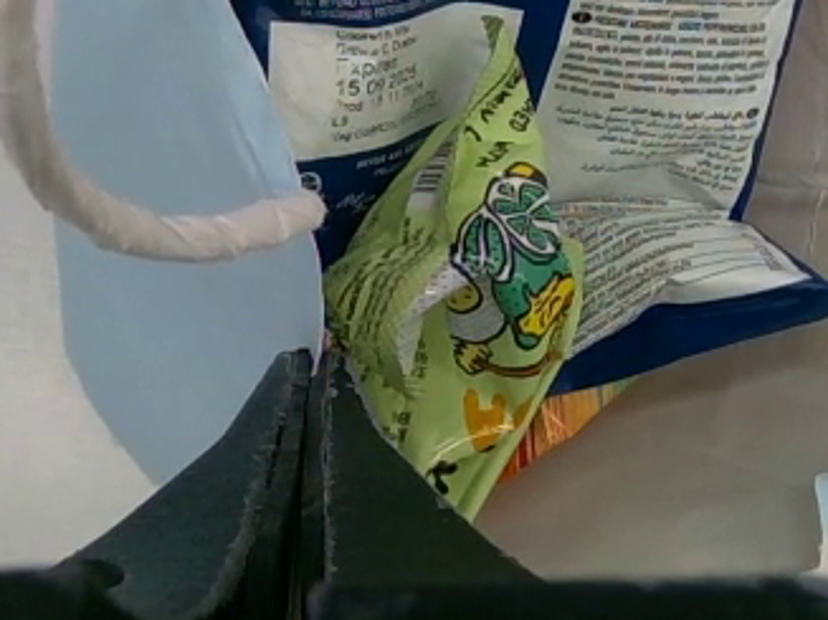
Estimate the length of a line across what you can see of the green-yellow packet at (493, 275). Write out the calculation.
Actual size ~ 4.3 cm
Edge pixels: (378, 202), (577, 328)
Size in the image = sqrt((577 - 378)**2 + (328 - 202)**2) = 236 px
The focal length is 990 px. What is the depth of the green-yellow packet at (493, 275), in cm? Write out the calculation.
Distance from the camera = focal length * actual size / size in the image = 990 * 4.3 / 236 = 18.0 cm
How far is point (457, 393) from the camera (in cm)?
17.0
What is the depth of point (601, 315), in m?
0.199
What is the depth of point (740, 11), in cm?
20.4
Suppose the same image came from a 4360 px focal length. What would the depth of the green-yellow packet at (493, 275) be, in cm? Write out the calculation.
Distance from the camera = focal length * actual size / size in the image = 4360 * 4.3 / 236 = 79.4 cm
